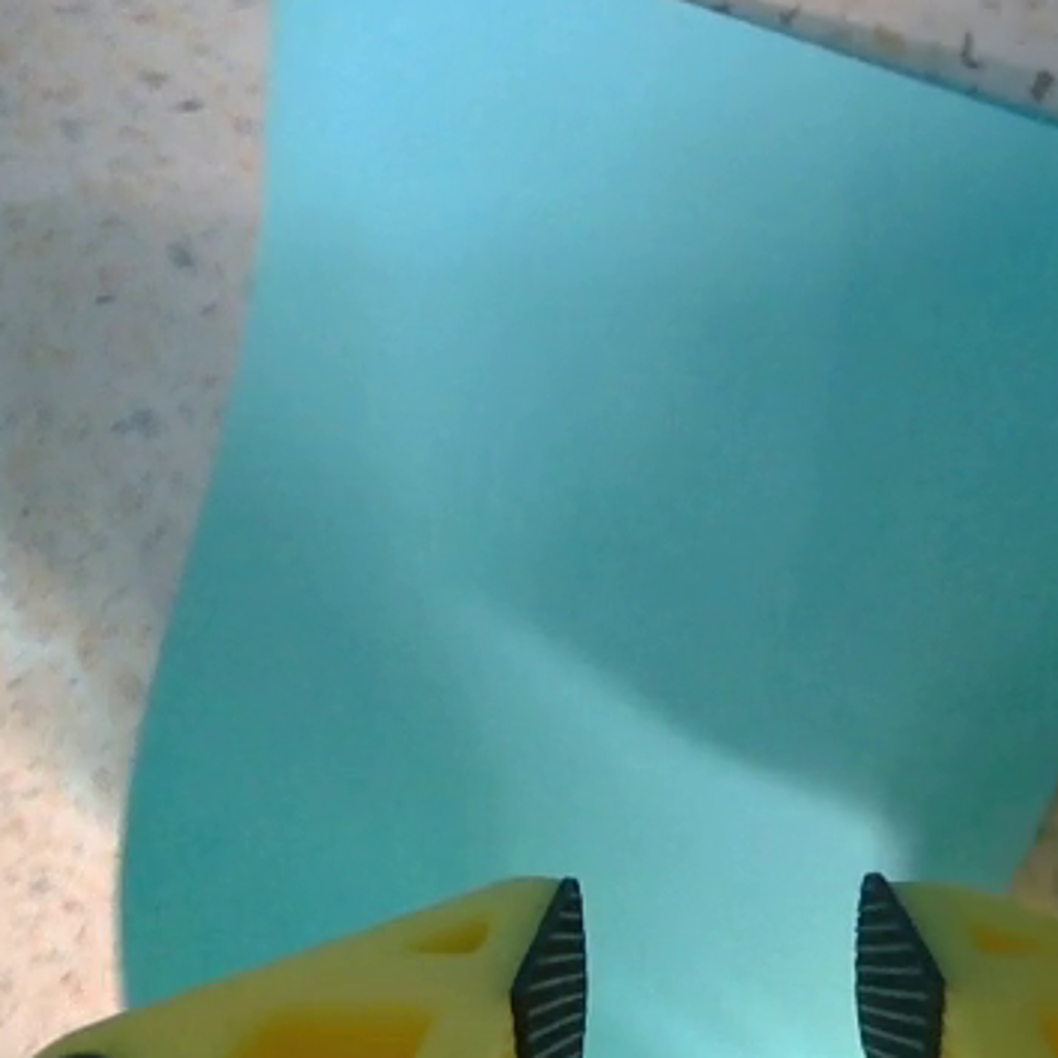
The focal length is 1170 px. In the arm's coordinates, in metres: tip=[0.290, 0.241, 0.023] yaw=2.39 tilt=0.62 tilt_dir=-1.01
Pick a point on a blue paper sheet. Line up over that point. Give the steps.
Blue paper sheet: at (733, 398)
Spot straight below the gripper: (817, 842)
Offset right in the picture ~ -0.008 m
Offset up in the picture ~ 0.039 m
Picture right, in the arm's axes = (cos(yaw), sin(yaw)) = (cos(2.39), sin(2.39)) = (-0.731, 0.683)
Picture up, in the arm's axes = (-sin(yaw), cos(yaw)) = (-0.683, -0.731)
Move = offset right * picture right + offset up * picture up = -0.008 * (-0.731, 0.683) + 0.039 * (-0.683, -0.731) = (-0.021, -0.034) m
Target = tip + move = (0.290, 0.241) + (-0.021, -0.034) = (0.269, 0.207) m
Length of the move = sqrt((-0.021)**2 + (-0.034)**2) = 0.040 m
Lined up already (within 0.02 m)? 0.040 >= 0.02, so no
